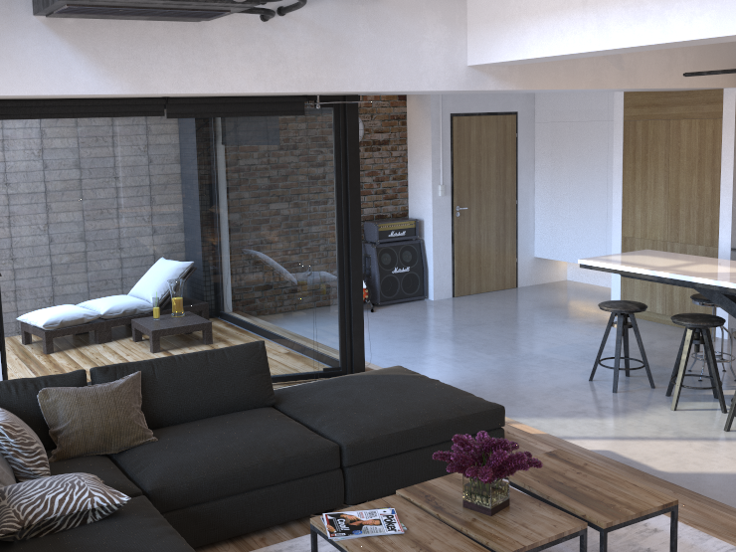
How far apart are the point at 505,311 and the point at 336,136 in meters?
3.93

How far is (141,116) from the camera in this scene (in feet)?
19.4

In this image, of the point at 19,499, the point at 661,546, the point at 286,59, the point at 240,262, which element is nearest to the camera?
the point at 19,499

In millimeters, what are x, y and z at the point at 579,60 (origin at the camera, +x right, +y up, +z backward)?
(1594, 1632, -6709)

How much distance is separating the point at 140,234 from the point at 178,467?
2554 mm

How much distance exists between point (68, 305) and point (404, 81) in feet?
9.05

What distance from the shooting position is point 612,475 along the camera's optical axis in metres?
3.77

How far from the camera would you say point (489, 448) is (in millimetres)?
3417

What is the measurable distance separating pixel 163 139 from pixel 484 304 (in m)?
4.96

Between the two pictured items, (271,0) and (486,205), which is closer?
(271,0)

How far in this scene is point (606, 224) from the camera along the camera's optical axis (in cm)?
997

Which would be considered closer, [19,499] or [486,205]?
[19,499]

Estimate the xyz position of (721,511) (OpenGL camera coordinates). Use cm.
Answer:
(164, -110, -424)

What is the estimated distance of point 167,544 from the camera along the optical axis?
10.4ft

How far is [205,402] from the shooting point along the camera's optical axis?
452 centimetres

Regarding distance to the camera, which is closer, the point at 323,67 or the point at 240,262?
the point at 323,67

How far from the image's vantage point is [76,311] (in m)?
6.01

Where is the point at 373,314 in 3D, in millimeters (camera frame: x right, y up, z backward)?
(56, -417, -9546)

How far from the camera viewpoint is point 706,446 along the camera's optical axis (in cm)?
562

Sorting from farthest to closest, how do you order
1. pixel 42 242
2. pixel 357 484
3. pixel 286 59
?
pixel 42 242, pixel 286 59, pixel 357 484

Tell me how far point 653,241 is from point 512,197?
2254 millimetres

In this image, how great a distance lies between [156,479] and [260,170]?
9.56ft

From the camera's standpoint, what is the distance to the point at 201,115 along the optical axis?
221 inches
